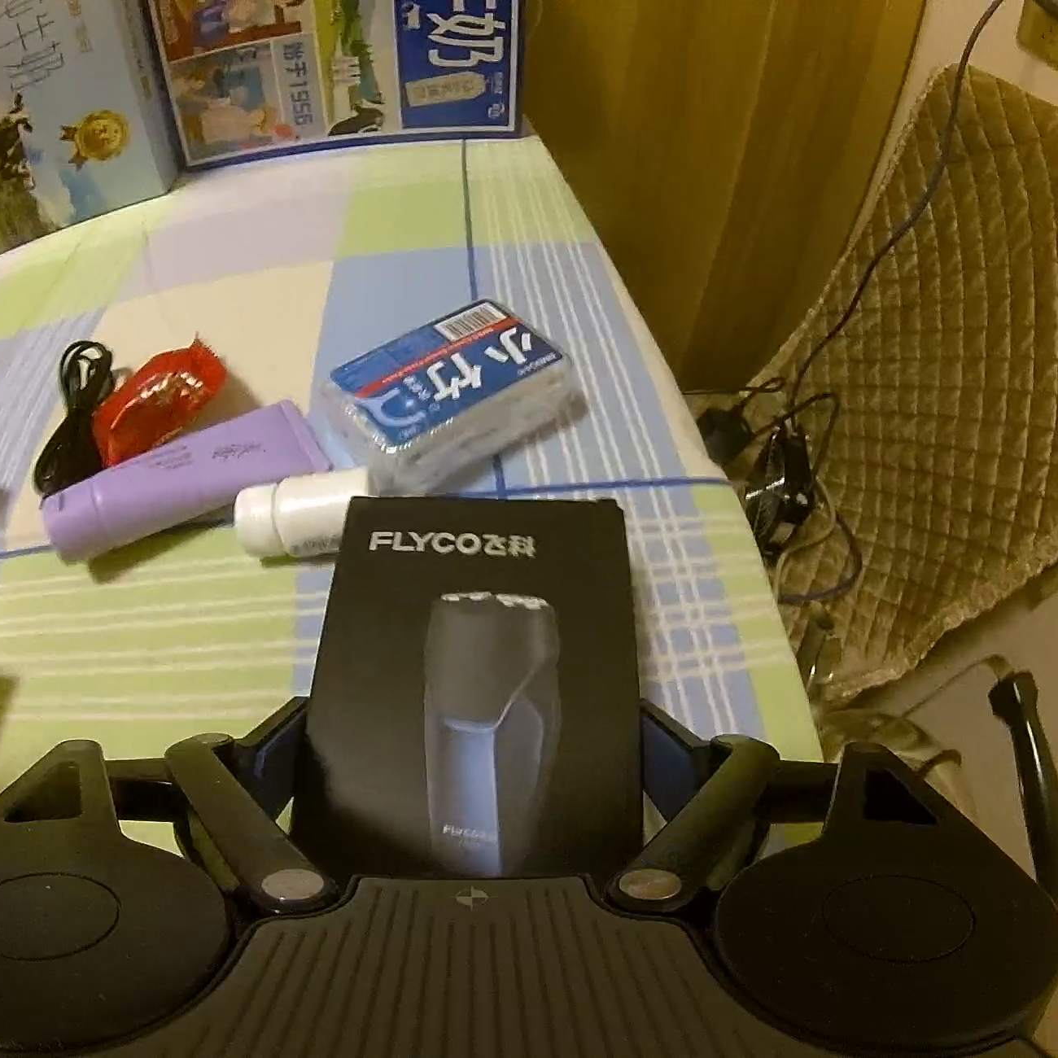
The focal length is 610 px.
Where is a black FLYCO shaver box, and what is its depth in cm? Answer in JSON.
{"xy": [474, 729], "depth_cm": 12.1}
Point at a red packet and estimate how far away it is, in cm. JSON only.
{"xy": [176, 383], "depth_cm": 22.5}
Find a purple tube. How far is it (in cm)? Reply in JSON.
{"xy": [157, 490], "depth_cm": 20.3}
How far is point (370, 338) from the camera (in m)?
0.27
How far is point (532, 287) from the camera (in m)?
0.29
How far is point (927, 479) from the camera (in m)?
0.49
